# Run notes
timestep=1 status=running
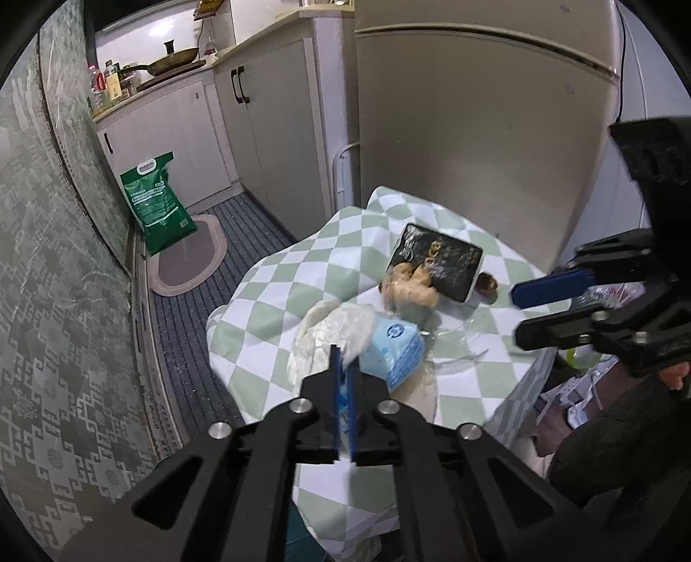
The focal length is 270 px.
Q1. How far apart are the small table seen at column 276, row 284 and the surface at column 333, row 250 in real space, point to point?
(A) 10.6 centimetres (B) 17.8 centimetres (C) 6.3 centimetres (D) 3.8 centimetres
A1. (C)

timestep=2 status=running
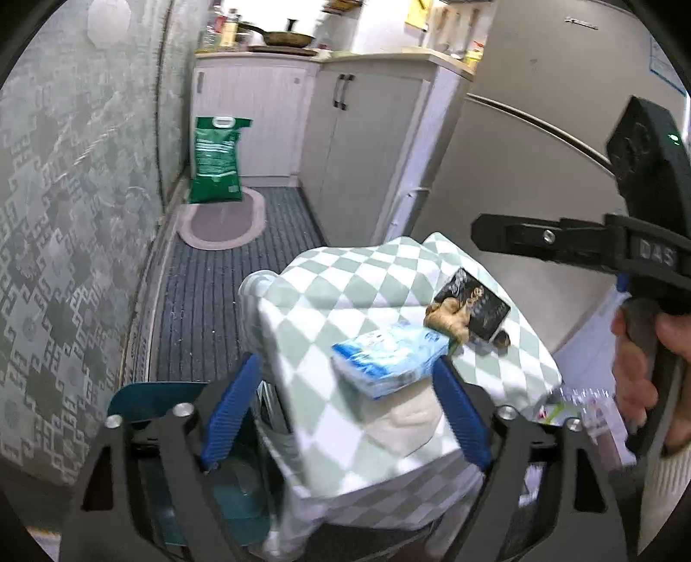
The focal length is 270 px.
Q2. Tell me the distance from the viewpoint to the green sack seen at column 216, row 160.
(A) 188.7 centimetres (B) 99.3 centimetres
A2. (B)

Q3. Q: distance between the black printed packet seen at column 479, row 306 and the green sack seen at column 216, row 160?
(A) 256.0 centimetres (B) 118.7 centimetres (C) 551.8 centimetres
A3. (B)

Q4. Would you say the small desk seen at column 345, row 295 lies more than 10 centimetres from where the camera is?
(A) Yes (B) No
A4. (A)

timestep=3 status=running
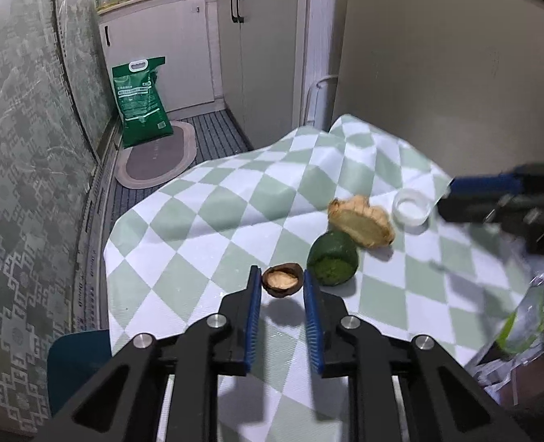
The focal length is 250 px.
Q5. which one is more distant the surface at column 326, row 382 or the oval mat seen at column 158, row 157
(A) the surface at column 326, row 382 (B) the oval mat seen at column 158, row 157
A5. (B)

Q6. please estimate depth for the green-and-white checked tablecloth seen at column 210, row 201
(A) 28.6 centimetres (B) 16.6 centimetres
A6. (B)

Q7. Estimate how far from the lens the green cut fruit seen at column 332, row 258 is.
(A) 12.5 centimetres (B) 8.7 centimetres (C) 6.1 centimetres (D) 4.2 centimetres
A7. (A)

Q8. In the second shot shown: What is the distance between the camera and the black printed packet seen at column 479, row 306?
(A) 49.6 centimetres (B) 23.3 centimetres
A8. (B)

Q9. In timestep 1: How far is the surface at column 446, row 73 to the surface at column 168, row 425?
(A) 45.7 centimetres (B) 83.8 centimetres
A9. (B)

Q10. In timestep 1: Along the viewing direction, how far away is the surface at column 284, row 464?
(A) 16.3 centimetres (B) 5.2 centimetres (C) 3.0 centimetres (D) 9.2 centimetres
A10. (B)

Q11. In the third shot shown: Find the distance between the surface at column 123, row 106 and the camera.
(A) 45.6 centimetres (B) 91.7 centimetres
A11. (B)

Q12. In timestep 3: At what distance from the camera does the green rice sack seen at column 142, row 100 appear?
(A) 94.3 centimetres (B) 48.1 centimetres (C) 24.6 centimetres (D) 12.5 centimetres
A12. (A)

